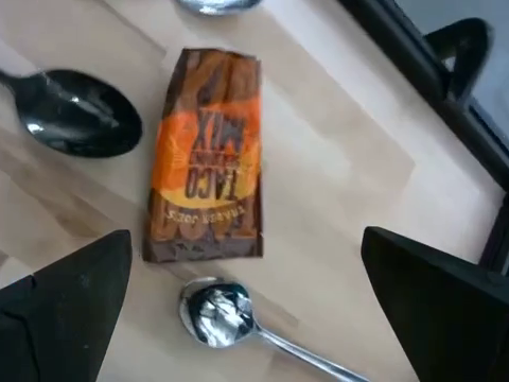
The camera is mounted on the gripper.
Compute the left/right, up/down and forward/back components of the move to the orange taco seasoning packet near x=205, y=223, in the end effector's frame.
Measured from the fingertips in the gripper frame, the orange taco seasoning packet near x=205, y=223 lies 2.2 cm left, 3.8 cm down and 9.5 cm forward.
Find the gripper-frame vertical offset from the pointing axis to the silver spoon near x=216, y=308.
To bring the jaws onto the silver spoon near x=216, y=308 vertically in the wrist view, the gripper should travel 8.2 cm down.
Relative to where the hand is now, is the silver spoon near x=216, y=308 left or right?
In the photo, the silver spoon near x=216, y=308 is found to the left of the gripper.
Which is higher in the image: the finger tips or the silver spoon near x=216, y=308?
The finger tips are higher in the image.
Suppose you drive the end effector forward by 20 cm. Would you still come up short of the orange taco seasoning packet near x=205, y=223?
No.
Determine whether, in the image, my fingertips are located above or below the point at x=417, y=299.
In the image, the fingertips are above the point at x=417, y=299.
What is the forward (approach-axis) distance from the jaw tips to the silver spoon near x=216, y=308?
Depth-wise, along the approach, the silver spoon near x=216, y=308 lies in front of the fingers by 7.1 cm.
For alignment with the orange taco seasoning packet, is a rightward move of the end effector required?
No.
